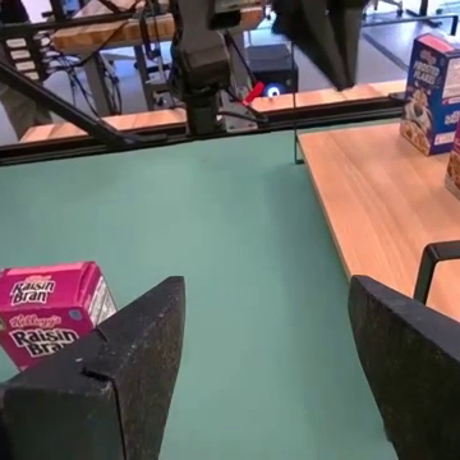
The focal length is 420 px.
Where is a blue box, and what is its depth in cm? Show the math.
Position in the image: (437, 77)
Opposite edges: (427, 154), (449, 41)
Size in the image = sqrt((449 - 427)^2 + (154 - 41)^2) = 115 px
True size: about 12.5 cm
Depth = focal length * true size / size in the image = 420 * 12.5 / 115 = 45.7 cm
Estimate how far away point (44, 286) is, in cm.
28.3
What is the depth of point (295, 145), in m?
0.634
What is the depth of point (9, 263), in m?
0.491
